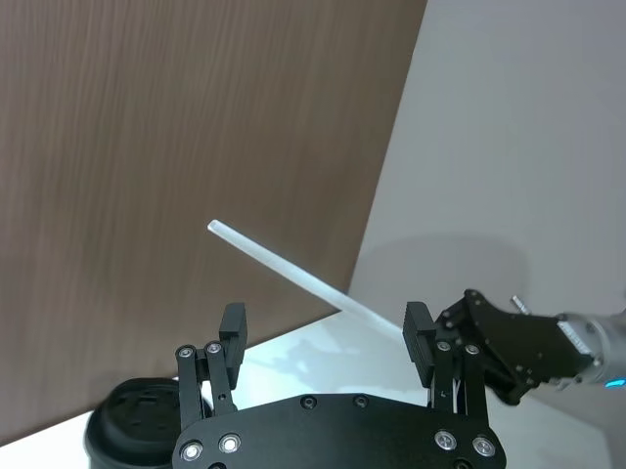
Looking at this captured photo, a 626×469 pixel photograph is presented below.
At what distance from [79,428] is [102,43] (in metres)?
0.360

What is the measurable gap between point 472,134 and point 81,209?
2.088ft

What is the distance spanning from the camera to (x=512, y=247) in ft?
2.246

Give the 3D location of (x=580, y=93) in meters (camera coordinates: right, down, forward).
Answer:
(0.422, -0.225, 0.598)

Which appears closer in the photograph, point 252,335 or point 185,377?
point 185,377

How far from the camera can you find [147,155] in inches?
14.65

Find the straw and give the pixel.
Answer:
(294, 278)

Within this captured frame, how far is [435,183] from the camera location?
2.450 feet

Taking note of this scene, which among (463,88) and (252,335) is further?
(463,88)

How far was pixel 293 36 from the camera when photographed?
1.575 feet

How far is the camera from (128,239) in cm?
38.5

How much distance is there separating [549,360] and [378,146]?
54.3 centimetres

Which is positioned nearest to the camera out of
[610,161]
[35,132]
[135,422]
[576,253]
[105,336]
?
[135,422]

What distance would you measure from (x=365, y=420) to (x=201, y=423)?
55 millimetres

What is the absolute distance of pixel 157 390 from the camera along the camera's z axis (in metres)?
0.300

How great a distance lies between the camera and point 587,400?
0.665m

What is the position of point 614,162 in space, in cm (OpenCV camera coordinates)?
(46.5, -11.4, 58.5)

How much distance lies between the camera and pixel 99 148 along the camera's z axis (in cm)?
33.3
